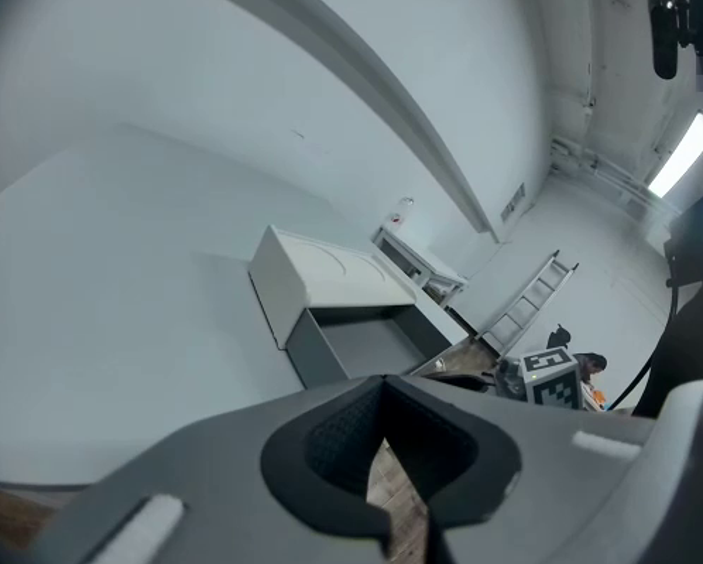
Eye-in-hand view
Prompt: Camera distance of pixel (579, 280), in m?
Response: Around 2.013m

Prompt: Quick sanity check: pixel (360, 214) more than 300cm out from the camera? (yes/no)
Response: No

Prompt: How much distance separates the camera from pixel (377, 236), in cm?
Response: Around 166.7cm

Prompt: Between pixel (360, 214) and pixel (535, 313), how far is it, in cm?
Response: Around 295.6cm

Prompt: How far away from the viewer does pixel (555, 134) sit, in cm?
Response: Around 163.5cm

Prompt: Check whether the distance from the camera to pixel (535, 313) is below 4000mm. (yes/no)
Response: Yes

